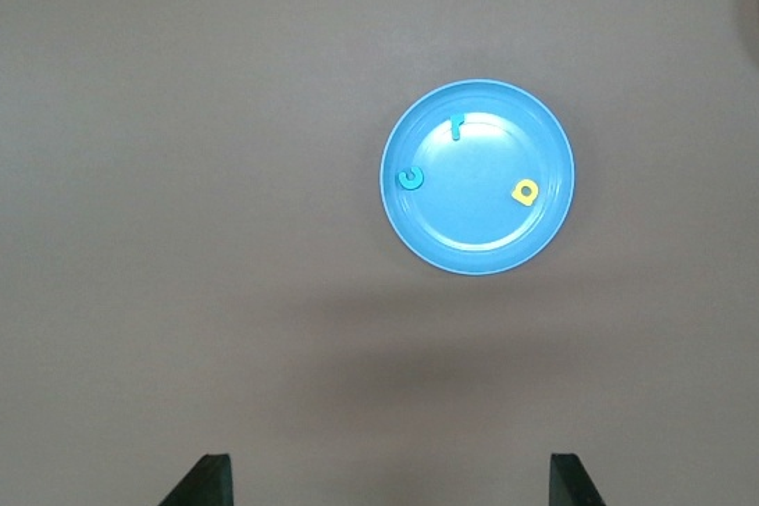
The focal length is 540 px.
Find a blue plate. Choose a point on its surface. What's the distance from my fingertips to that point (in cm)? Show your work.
Where the fingertips would meet: pixel (393, 465), depth ≈ 16.4 cm
Blue plate: pixel (473, 221), depth ≈ 57.5 cm
Forward = object depth − fingertip depth = 57.5 − 16.4 = 41.1 cm
Right of the fingertips ≈ 6.0 cm
Down from the fingertips ≈ -10.5 cm
Total distance = √(forward² + right² + down²) = √(41.1² + 6.0² + (-10.5)²) = 42.8 cm
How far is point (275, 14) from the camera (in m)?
0.545
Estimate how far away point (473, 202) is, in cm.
57.2
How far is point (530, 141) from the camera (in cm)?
55.7
